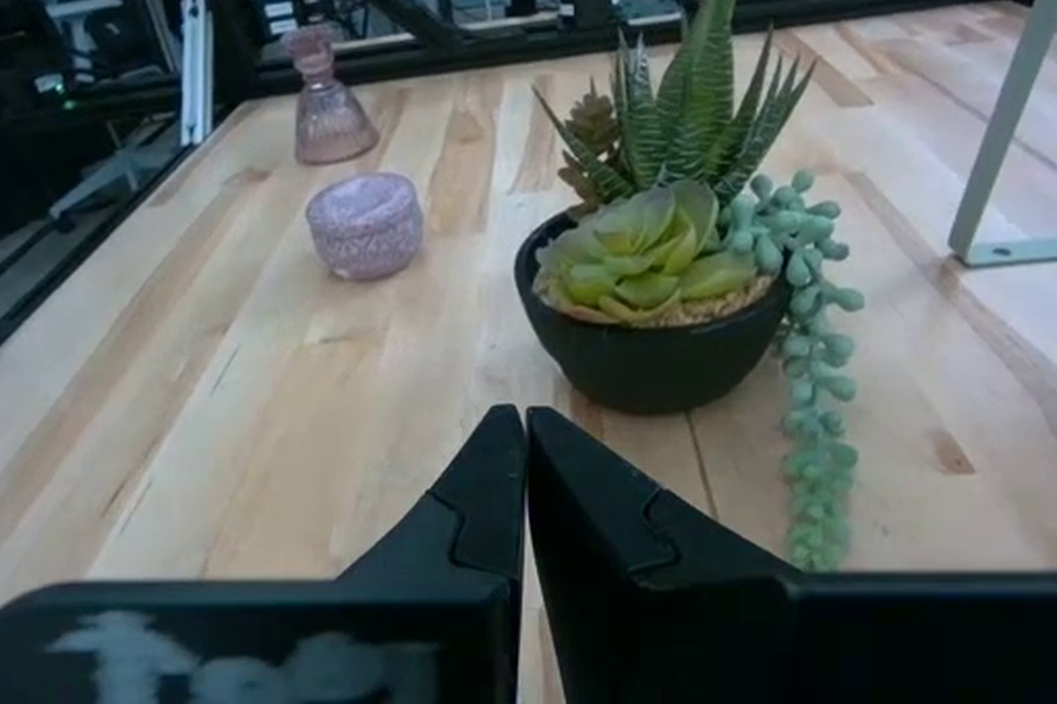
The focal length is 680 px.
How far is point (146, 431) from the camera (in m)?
0.30
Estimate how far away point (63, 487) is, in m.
0.28
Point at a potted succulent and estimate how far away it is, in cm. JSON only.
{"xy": [670, 276], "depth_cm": 22.0}
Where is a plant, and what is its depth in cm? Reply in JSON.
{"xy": [624, 266], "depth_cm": 22.1}
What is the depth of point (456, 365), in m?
0.31
